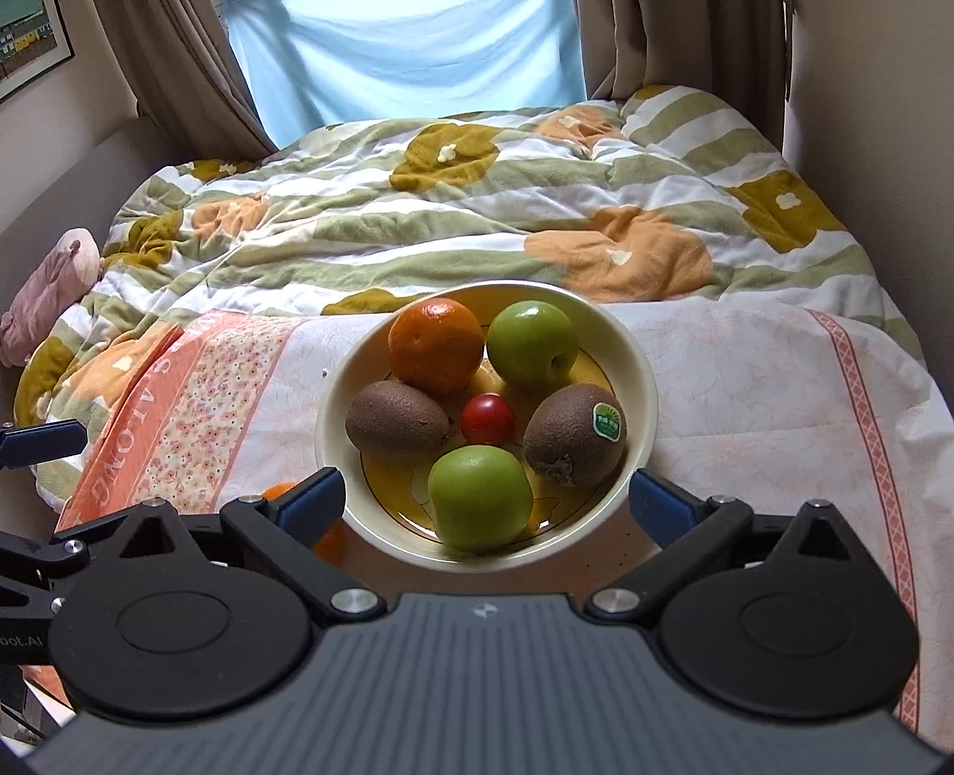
Question: width of the large green apple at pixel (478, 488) more than 10 centimetres?
Answer: No

Question: In the camera's frame, what displacement brings the bowl at pixel (611, 356) to where the large green apple at pixel (478, 488) is? Give left/right, up/down and forward/back. Use cm.
Answer: Left 8.3 centimetres, down 6.1 centimetres, back 7.9 centimetres

